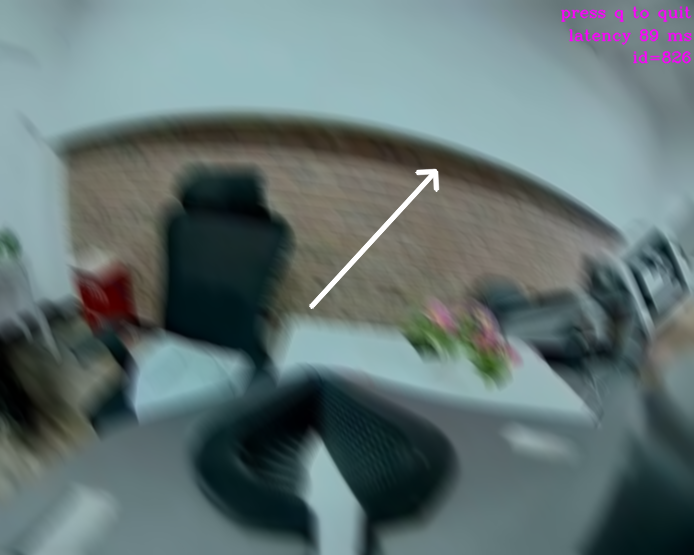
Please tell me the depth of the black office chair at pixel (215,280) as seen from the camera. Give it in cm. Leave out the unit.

67

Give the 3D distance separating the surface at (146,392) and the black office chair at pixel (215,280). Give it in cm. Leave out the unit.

43

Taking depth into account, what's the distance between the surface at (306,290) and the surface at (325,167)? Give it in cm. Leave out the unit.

65

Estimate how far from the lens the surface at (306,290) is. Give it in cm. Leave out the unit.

119

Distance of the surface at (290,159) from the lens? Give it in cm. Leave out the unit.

95

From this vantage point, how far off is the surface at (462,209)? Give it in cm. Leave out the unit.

112

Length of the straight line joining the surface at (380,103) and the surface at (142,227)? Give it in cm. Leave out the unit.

147

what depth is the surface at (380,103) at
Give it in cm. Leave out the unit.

79

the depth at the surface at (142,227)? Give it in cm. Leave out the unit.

95

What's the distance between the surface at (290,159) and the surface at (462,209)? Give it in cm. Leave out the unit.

94

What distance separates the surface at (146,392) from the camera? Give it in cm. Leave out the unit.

43

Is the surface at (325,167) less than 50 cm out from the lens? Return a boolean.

false

